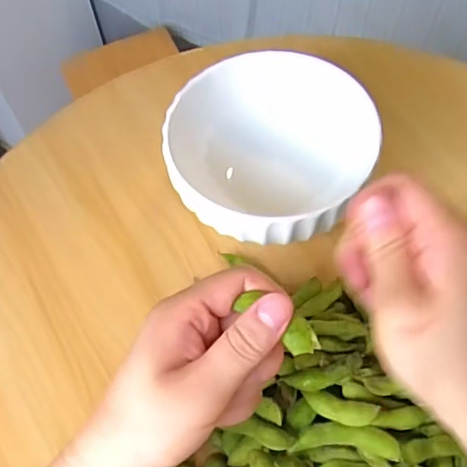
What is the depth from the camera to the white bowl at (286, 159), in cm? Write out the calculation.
Edges: (162, 148), (380, 148)
Real size parallel to the image plane ≈ 16.0 cm
Size in pixels = 380 − 162 = 218 px
Focal length ≈ 570 px
Depth = focal length × real size / size in pixels = 570 × 16.0 / 218 = 41.8 cm
